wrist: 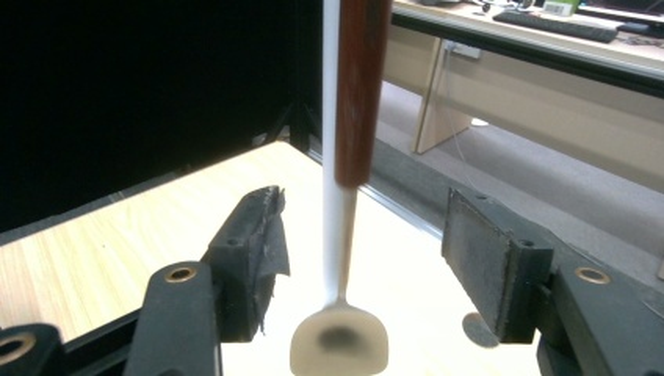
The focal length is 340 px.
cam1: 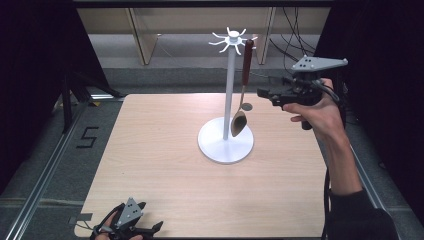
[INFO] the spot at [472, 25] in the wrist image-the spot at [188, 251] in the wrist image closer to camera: spot at [188, 251] in the wrist image
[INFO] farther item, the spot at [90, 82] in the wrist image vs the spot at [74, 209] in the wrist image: spot at [74, 209] in the wrist image
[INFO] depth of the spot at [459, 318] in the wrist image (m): 0.442
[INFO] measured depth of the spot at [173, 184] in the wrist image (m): 0.640
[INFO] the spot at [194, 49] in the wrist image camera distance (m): 1.099
